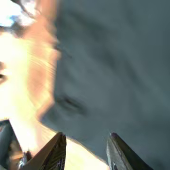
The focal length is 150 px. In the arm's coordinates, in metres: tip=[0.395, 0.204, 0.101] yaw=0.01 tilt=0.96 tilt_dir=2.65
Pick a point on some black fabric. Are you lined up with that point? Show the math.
Black fabric: at (149, 70)
Spot straight below the gripper: (165, 116)
Error right in the image ≈ -0.019 m
Error up in the image ≈ 0.049 m
Image right, in the arm's axes = (cos(yaw), sin(yaw)) = (cos(0.01), sin(0.01)) = (1.000, 0.010)
Image up, in the arm's axes = (-sin(yaw), cos(yaw)) = (-0.010, 1.000)
Move = error right * image right + error up * image up = -0.019 * (1.000, 0.010) + 0.049 * (-0.010, 1.000) = (-0.019, 0.049) m
Goal = tip + move = (0.395, 0.204) + (-0.019, 0.049) = (0.376, 0.253) m
Distance to move = sqrt((-0.019)^2 + 0.049^2) = 0.053 m
Lined up (within 0.02 m)? 0.053 >= 0.02, so no
